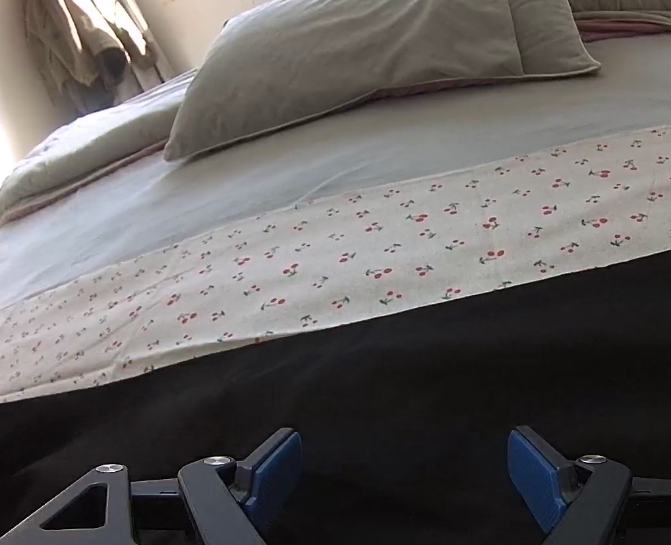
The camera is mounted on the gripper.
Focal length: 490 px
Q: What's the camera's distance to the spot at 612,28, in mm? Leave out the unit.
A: 635
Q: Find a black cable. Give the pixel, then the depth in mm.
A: no black cable in this image
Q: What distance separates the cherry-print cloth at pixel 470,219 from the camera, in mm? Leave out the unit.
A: 344
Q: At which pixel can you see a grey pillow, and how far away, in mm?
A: 378,35, 606 mm
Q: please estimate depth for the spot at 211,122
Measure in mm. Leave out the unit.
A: 725
